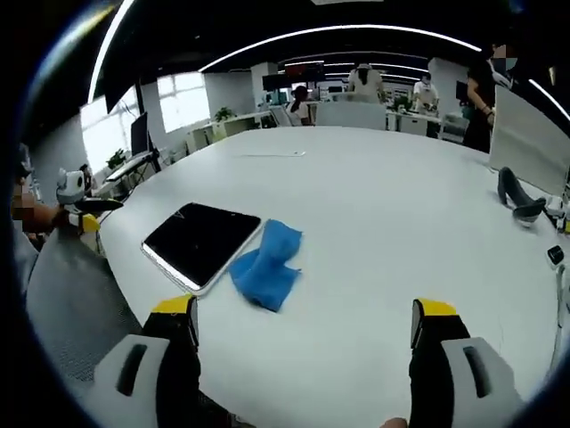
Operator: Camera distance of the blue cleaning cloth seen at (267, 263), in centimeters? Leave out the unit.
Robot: 21.1
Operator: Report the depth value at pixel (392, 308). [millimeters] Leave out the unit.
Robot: 159
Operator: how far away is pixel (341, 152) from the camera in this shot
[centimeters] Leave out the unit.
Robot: 56.6
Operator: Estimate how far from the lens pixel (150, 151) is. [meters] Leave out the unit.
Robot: 0.803
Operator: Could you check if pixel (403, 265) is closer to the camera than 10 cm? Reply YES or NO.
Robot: NO.
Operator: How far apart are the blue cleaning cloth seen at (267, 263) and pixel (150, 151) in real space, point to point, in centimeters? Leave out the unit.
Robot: 109.6
